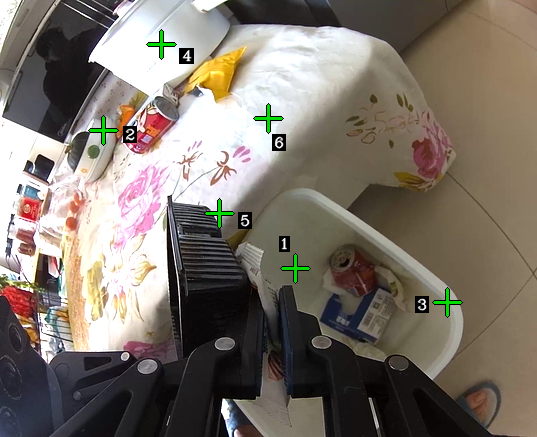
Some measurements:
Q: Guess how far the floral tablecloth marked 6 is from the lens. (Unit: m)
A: 0.206
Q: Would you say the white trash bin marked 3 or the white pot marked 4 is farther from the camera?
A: white pot
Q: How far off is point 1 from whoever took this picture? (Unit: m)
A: 0.336
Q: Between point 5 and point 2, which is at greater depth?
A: point 2
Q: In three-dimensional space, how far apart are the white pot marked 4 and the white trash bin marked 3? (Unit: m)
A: 0.466
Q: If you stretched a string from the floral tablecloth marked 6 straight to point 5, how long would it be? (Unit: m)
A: 0.099
